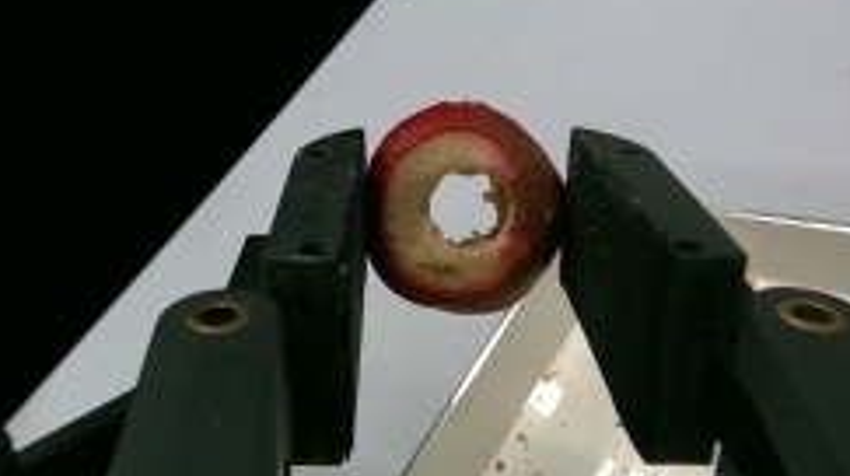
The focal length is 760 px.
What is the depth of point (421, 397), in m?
0.24
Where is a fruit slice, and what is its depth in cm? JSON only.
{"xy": [470, 274], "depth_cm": 8.5}
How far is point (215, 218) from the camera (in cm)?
47.6
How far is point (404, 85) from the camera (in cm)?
43.1
